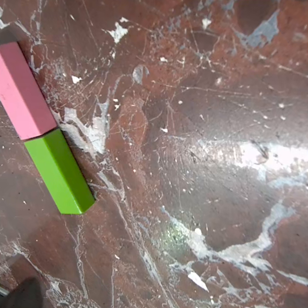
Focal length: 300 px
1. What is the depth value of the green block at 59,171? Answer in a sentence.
The green block at 59,171 appears at a camera distance of 0.214 meters.
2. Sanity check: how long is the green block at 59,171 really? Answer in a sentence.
In the real world, the longest dimension of the green block at 59,171 is about 0.060 meters.
